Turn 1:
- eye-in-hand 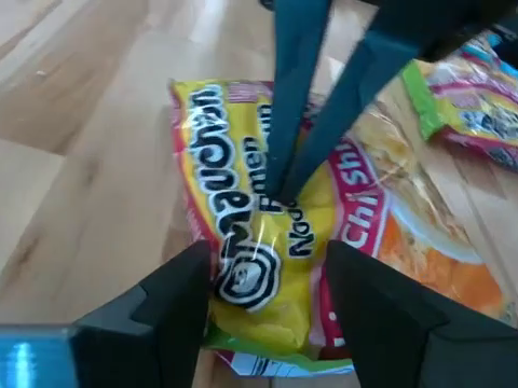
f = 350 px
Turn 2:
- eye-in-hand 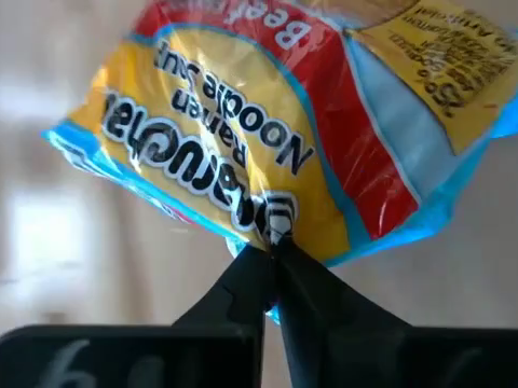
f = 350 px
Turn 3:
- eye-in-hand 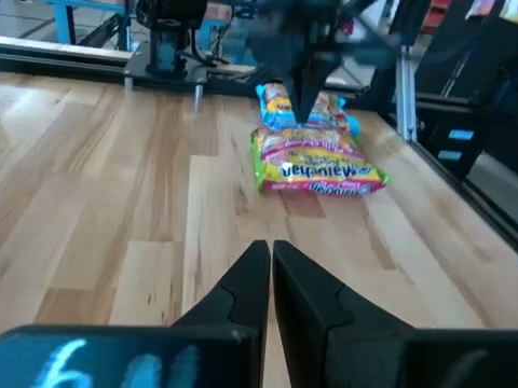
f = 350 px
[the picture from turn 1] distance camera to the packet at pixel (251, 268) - 10.0cm
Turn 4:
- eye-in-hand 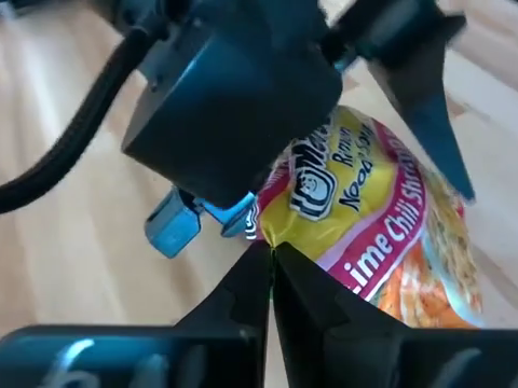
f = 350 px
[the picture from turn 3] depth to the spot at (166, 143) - 40.9cm
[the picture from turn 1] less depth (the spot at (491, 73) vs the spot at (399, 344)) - The spot at (399, 344)
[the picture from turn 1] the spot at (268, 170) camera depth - 11.1cm
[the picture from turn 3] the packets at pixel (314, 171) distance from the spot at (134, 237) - 18.6cm
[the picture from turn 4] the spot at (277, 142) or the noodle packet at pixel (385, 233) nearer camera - The spot at (277, 142)
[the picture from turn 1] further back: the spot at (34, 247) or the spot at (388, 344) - The spot at (34, 247)
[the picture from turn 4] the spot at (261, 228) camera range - 12.0cm
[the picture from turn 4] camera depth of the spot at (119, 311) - 18.4cm
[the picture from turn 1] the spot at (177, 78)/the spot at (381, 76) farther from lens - The spot at (177, 78)
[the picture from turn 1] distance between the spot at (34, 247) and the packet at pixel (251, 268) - 6.8cm
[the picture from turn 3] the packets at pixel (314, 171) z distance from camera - 35.9cm
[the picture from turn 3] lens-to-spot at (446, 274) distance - 30.3cm
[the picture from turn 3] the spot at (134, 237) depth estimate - 27.3cm
